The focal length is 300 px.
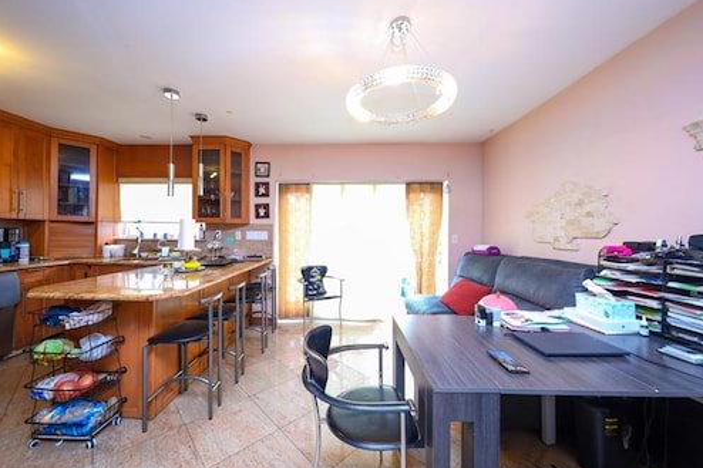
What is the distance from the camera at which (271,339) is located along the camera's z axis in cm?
352

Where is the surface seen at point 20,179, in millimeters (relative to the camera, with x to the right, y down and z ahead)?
(-3580, -578, 3116)

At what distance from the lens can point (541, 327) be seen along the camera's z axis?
1.51 metres

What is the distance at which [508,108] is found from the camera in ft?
10.1

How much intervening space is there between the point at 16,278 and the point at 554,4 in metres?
4.65

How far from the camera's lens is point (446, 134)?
12.6 feet

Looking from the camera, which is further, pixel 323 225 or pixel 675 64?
pixel 323 225

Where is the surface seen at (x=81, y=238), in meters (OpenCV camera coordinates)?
(-3.52, 0.06, 3.77)

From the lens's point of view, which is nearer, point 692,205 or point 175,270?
point 692,205

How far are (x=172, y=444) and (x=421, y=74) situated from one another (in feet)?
8.22

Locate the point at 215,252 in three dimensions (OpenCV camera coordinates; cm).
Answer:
(-192, 27, 414)

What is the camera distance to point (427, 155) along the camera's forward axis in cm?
421

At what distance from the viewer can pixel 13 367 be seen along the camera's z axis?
2572 mm

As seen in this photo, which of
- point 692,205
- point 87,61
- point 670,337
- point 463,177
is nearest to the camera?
point 670,337

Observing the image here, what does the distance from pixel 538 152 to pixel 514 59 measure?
116 cm

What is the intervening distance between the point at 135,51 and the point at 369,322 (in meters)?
3.74

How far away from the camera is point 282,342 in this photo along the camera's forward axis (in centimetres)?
343

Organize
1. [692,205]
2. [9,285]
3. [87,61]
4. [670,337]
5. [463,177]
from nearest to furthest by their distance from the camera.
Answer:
[670,337], [692,205], [87,61], [9,285], [463,177]

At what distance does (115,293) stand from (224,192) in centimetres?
238

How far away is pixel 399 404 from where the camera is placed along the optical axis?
1.06 meters

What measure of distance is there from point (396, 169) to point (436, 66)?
1.98m

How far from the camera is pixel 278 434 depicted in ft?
5.90

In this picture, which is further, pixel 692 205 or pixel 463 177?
pixel 463 177
